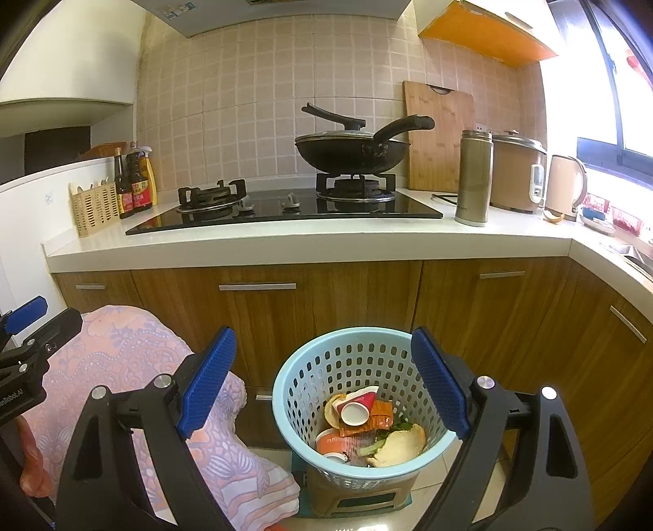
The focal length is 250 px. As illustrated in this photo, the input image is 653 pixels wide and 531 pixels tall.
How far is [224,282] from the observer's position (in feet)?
1.432

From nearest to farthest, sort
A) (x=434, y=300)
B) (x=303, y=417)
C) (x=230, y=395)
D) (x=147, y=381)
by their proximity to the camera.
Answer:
(x=147, y=381), (x=230, y=395), (x=303, y=417), (x=434, y=300)

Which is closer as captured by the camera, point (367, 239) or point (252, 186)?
point (367, 239)

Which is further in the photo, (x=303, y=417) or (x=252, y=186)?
(x=252, y=186)

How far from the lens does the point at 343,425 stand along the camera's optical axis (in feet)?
1.314

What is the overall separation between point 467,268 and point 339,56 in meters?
0.880

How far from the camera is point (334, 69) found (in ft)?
2.417

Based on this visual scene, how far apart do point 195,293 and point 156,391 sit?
0.434 meters

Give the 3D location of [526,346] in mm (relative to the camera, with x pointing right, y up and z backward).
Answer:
(627, -253, -566)

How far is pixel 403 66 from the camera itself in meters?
0.724

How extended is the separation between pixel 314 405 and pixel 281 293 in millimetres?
222

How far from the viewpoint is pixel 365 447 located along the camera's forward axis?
36.8 centimetres

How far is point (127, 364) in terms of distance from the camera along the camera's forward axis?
9.91 inches

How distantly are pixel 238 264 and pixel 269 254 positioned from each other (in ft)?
0.215

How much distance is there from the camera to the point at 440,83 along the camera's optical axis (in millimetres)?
747

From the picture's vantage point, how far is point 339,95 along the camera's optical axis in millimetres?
784

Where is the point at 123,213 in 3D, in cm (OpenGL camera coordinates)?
(-73.7, 19.2, -67.9)

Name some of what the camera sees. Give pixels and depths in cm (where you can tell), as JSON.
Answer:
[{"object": "counter", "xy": [286, 245], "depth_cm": 39.2}, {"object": "basket", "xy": [286, 392], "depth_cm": 32.1}, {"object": "trash", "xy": [370, 425], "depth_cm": 38.9}, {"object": "wok", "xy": [351, 153], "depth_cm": 52.8}, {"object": "small brown stool", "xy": [359, 496]}, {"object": "wooden cabinets", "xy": [367, 302], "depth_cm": 46.6}]
